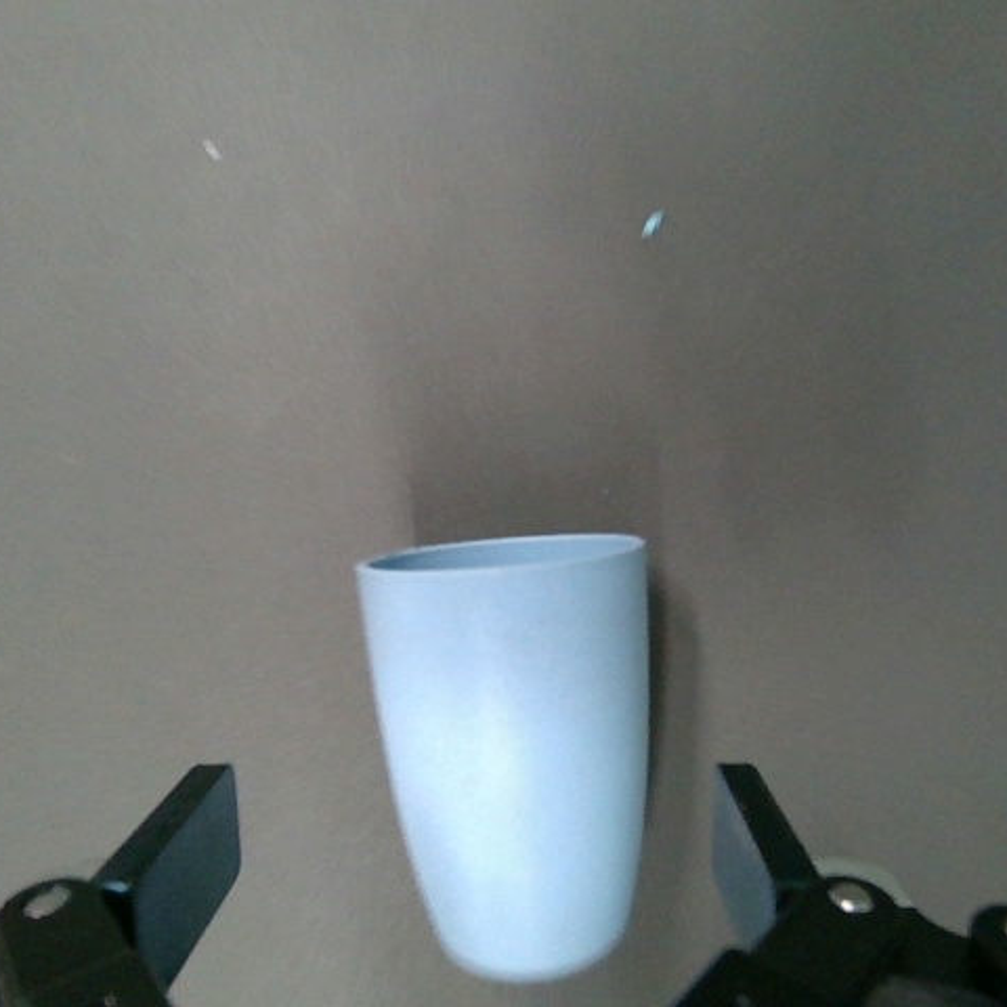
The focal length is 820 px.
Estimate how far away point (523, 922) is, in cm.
20.8
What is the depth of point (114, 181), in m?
0.27
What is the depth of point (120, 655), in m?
0.27
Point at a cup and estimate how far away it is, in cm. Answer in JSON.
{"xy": [504, 640], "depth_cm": 19.1}
